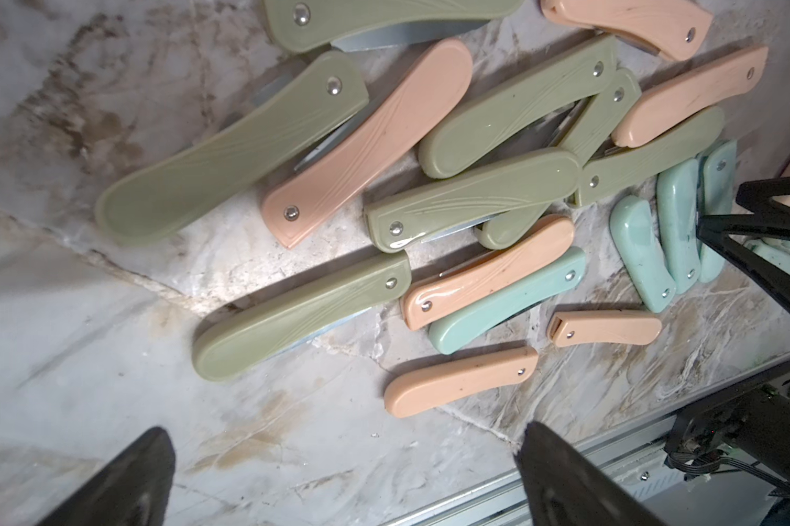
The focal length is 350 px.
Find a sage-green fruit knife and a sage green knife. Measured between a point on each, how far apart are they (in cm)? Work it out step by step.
Sage-green fruit knife: pixel (281, 323), depth ≈ 14.5 cm
Sage green knife: pixel (172, 192), depth ≈ 11.5 cm
Gap in the image plane ≈ 5.5 cm
Depth gap = 14.5 - 11.5 = 3.0 cm
Distance = √(gap in the image plane² + depth gap²) = √(5.5² + 3.0²) = 6.3 cm
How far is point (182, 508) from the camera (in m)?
0.173
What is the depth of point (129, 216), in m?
0.113
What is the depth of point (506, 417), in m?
0.238
